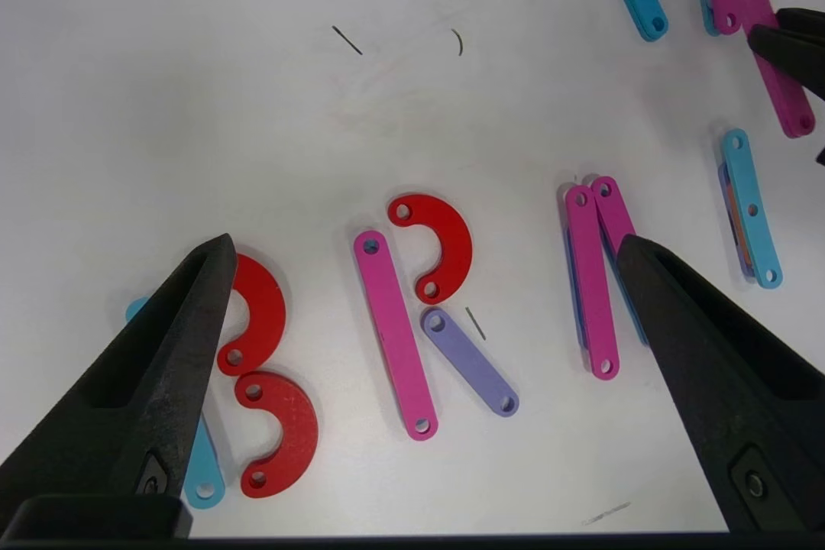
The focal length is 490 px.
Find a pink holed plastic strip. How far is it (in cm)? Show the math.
Position in the image: (374, 260)
Edge pixels: (366, 232), (424, 439)
Size in the image = √((424 − 366)² + (439 − 232)²) = 215 px
True size ≈ 13.1 cm
Depth = focal length × true size / size in the image = 490 × 13.1 / 215 = 29.9 cm
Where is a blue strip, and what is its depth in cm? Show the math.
Position in the image: (737, 153)
Edge pixels: (731, 131), (771, 288)
Size in the image = √((771 − 731)² + (288 − 131)²) = 162 px
True size ≈ 11.9 cm
Depth = focal length × true size / size in the image = 490 × 11.9 / 162 = 36.0 cm
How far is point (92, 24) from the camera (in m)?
0.265
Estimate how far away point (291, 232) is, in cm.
28.9
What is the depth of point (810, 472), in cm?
6.7
